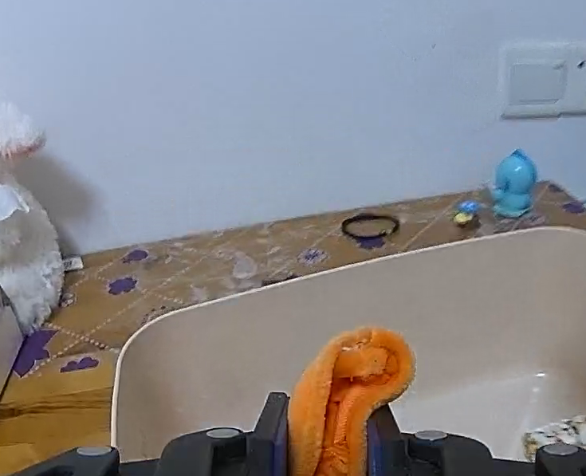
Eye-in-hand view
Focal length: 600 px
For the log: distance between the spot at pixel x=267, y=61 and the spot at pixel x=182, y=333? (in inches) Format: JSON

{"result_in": 14.1}

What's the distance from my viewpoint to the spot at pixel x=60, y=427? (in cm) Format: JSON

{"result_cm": 40.0}

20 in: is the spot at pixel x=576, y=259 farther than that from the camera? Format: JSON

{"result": false}

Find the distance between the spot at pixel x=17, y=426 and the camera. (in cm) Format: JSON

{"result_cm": 40.1}

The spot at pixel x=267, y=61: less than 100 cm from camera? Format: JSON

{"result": true}

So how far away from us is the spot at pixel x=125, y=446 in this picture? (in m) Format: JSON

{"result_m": 0.237}

